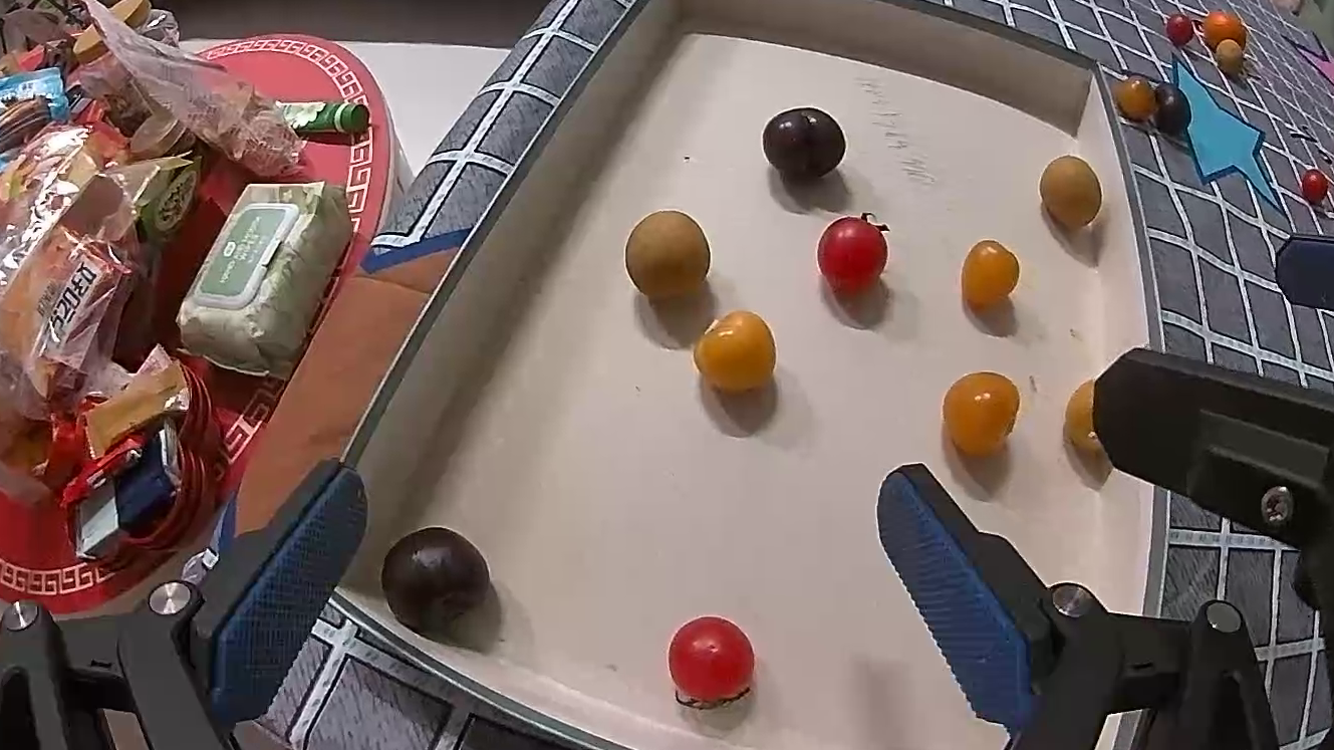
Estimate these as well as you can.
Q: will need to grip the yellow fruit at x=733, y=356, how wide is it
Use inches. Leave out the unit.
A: 0.9
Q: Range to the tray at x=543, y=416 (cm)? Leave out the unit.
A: 17.6
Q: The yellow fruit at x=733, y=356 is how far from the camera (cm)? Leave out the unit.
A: 16.3
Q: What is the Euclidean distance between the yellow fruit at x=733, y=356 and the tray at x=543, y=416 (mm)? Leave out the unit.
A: 57
